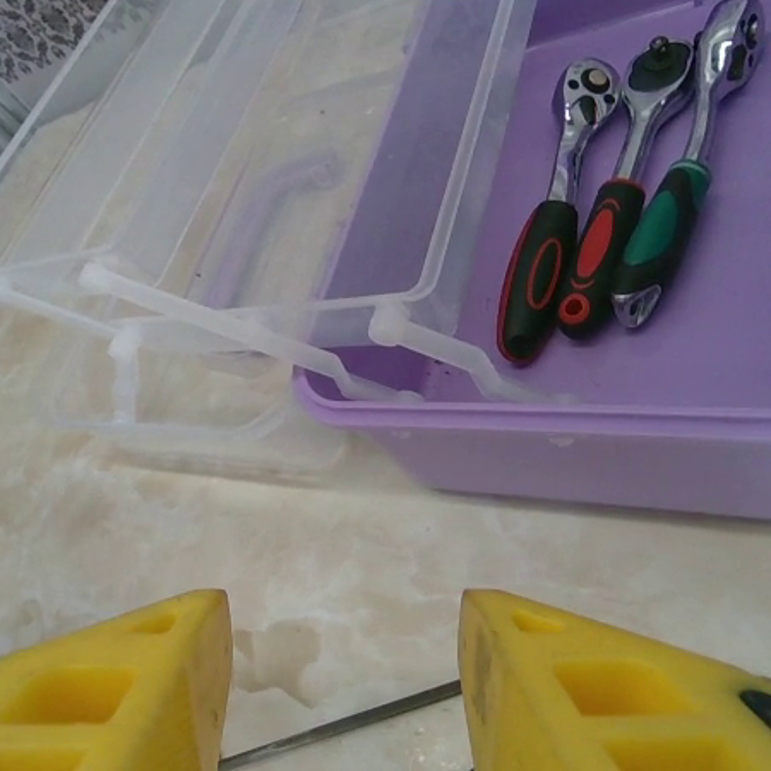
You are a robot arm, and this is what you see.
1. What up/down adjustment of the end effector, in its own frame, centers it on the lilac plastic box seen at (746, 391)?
Shift 2.4 centimetres down.
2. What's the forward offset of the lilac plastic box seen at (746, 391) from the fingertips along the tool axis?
Roughly 11.5 centimetres ahead of the tips.
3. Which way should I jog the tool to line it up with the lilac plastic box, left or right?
Should be right.
